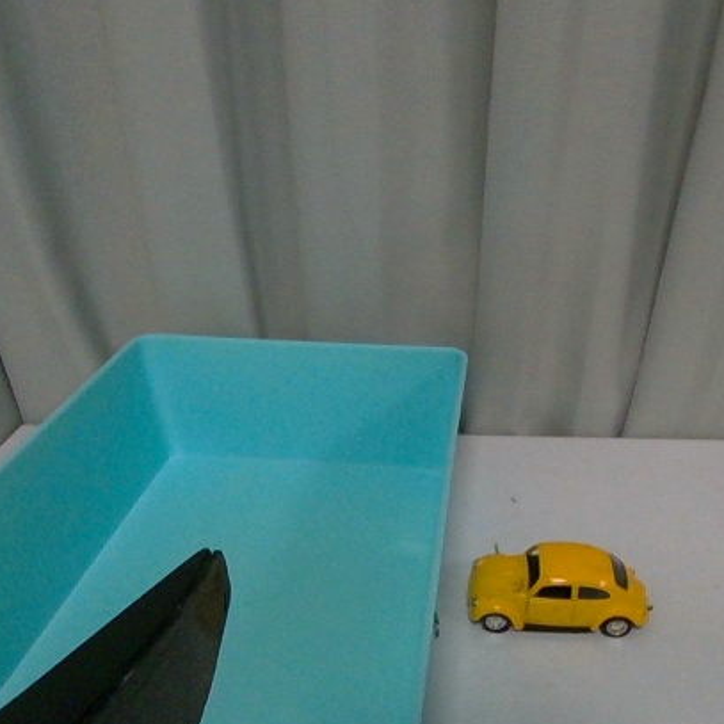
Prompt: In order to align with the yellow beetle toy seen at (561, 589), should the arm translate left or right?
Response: Right

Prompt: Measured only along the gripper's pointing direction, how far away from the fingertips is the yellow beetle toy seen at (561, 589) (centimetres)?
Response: 21.5 centimetres

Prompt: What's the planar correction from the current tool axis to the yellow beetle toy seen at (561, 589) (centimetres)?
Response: 6.0 centimetres to the right, 21.9 centimetres down

